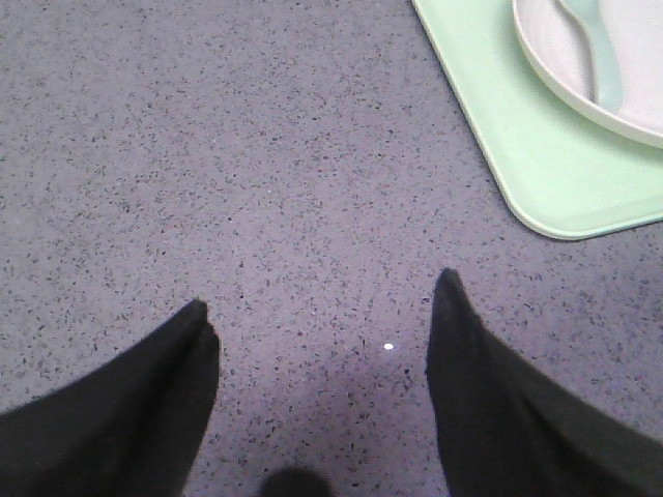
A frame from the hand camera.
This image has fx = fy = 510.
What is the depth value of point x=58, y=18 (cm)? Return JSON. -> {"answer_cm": 41}
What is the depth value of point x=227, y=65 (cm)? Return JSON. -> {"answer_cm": 38}
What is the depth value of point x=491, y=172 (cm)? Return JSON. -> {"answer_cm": 31}
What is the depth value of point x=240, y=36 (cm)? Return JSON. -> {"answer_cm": 39}
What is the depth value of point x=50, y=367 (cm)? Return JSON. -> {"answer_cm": 27}
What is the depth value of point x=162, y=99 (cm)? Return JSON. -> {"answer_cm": 36}
